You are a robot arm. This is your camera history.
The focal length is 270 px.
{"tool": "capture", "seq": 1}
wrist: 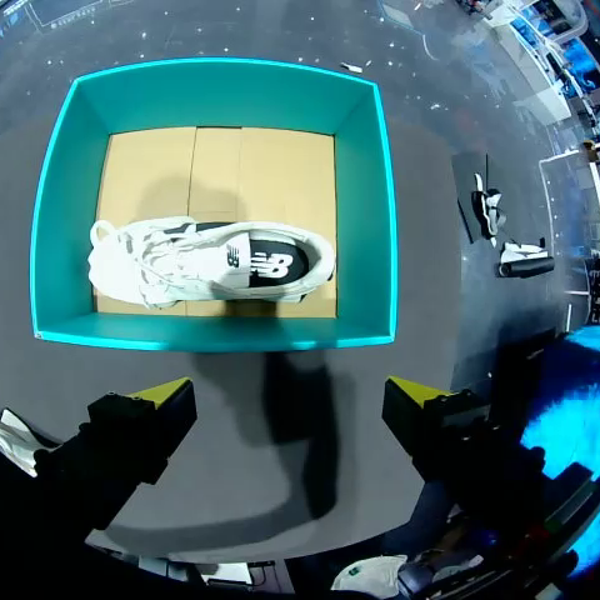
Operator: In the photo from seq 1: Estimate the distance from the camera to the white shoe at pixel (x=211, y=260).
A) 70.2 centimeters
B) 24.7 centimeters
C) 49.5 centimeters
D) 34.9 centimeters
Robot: B)
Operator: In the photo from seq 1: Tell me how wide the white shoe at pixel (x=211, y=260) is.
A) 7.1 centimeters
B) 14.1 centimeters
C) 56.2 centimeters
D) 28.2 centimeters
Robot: A)
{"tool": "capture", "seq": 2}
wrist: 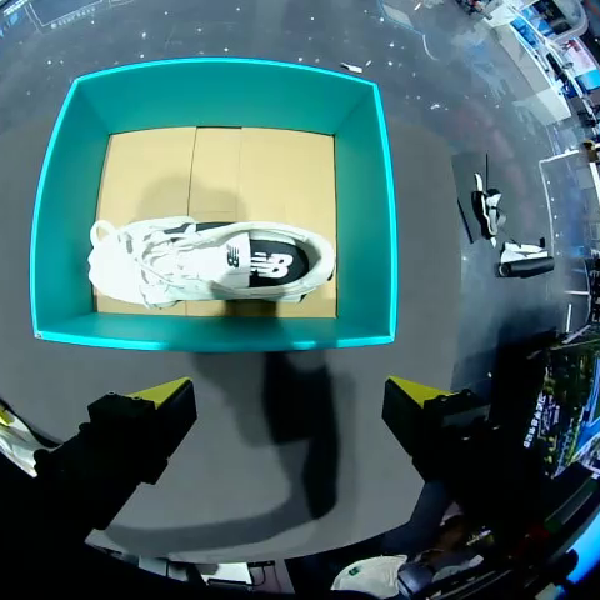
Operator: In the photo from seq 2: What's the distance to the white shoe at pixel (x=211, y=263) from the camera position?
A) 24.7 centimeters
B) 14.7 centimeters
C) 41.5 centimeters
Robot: A)
